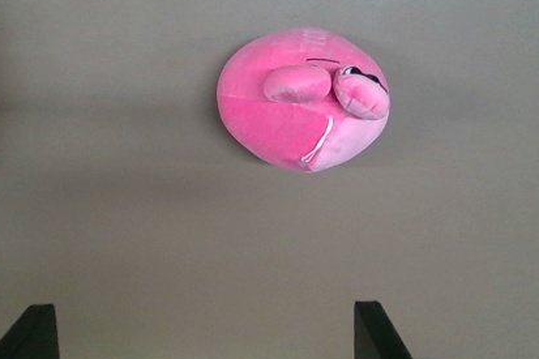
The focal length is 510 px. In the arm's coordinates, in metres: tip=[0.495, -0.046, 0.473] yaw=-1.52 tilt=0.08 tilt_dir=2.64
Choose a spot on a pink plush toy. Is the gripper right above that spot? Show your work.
Pink plush toy: at (304, 97)
Spot straight below the gripper: (241, 119)
Gap right in the picture ≈ 0.060 m
Gap up in the picture ≈ 0.033 m
Picture right, in the arm's axes = (cos(yaw), sin(yaw)) = (cos(-1.52), sin(-1.52)) = (0.051, -0.999)
Picture up, in the arm's axes = (-sin(yaw), cos(yaw)) = (0.999, 0.051)
Move = gap right × picture right + gap up × picture up = 0.060 × (0.051, -0.999) + 0.033 × (0.999, 0.051) = (0.036, -0.058) m
New position = tip + move = (0.495, -0.046) + (0.036, -0.058) = (0.531, -0.104) m
Distance to move = √(0.036² + (-0.058)²) = 0.068 m
Lined up (within 0.02 m)? 0.068 ≥ 0.02, so no
